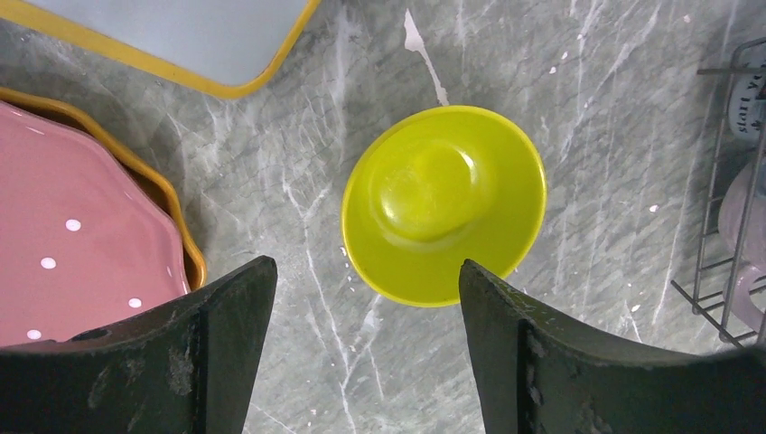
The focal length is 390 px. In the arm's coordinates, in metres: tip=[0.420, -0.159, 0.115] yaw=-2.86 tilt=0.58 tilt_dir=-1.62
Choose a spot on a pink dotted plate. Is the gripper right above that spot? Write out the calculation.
Pink dotted plate: pixel (72, 244)
Spot straight below the gripper: (348, 218)
Offset right in the picture ≈ -0.139 m
Offset up in the picture ≈ -0.014 m
Picture right, in the arm's axes = (cos(yaw), sin(yaw)) = (cos(-2.86), sin(-2.86)) = (-0.961, -0.278)
Picture up, in the arm's axes = (-sin(yaw), cos(yaw)) = (0.278, -0.961)
Move = offset right * picture right + offset up * picture up = -0.139 * (-0.961, -0.278) + (-0.014) * (0.278, -0.961) = (0.130, 0.052) m
Goal = tip + move = (0.420, -0.159) + (0.130, 0.052) = (0.550, -0.107) m
Length of the move = sqrt(0.130^2 + 0.052^2) = 0.140 m
Lined up (within 0.02 m)? 0.140 >= 0.02, so no
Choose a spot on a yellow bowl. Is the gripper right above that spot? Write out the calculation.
Yellow bowl: pixel (443, 203)
Spot straight below the gripper: (348, 218)
Offset right in the picture ≈ 0.065 m
Offset up in the picture ≈ -0.008 m (measured parallel to the ground, though from here the point appears above the landing spot)
Picture right, in the arm's axes = (cos(yaw), sin(yaw)) = (cos(-2.86), sin(-2.86)) = (-0.961, -0.278)
Picture up, in the arm's axes = (-sin(yaw), cos(yaw)) = (0.278, -0.961)
Move = offset right * picture right + offset up * picture up = 0.065 * (-0.961, -0.278) + (-0.008) * (0.278, -0.961) = (-0.065, -0.010) m
Goal = tip + move = (0.420, -0.159) + (-0.065, -0.010) = (0.355, -0.169) m
Length of the move = sqrt((-0.065)^2 + (-0.010)^2) = 0.066 m
Lined up (within 0.02 m)? 0.066 >= 0.02, so no
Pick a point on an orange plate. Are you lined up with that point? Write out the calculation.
Orange plate: pixel (172, 208)
Spot straight below the gripper: (348, 218)
Offset right in the picture ≈ -0.090 m
Offset up in the picture ≈ 0.003 m
Picture right, in the arm's axes = (cos(yaw), sin(yaw)) = (cos(-2.86), sin(-2.86)) = (-0.961, -0.278)
Picture up, in the arm's axes = (-sin(yaw), cos(yaw)) = (0.278, -0.961)
Move = offset right * picture right + offset up * picture up = -0.090 * (-0.961, -0.278) + 0.003 * (0.278, -0.961) = (0.087, 0.022) m
Goal = tip + move = (0.420, -0.159) + (0.087, 0.022) = (0.507, -0.137) m
Length of the move = sqrt(0.087^2 + 0.022^2) = 0.090 m
Lined up (within 0.02 m)? 0.090 >= 0.02, so no
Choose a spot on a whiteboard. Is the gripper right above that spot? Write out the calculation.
Whiteboard: pixel (181, 36)
Spot straight below the gripper: (348, 218)
Offset right in the picture ≈ -0.062 m
Offset up in the picture ≈ 0.080 m
Picture right, in the arm's axes = (cos(yaw), sin(yaw)) = (cos(-2.86), sin(-2.86)) = (-0.961, -0.278)
Picture up, in the arm's axes = (-sin(yaw), cos(yaw)) = (0.278, -0.961)
Move = offset right * picture right + offset up * picture up = -0.062 * (-0.961, -0.278) + 0.080 * (0.278, -0.961) = (0.082, -0.060) m
Goal = tip + move = (0.420, -0.159) + (0.082, -0.060) = (0.502, -0.219) m
Length of the move = sqrt(0.082^2 + (-0.060)^2) = 0.102 m
Lined up (within 0.02 m)? 0.102 >= 0.02, so no
